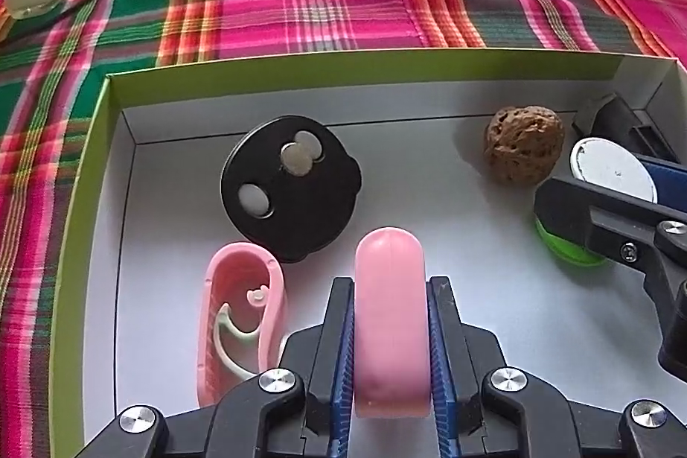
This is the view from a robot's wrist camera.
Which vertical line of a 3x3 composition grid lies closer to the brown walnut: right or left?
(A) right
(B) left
A
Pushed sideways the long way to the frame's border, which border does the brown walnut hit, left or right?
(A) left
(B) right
A
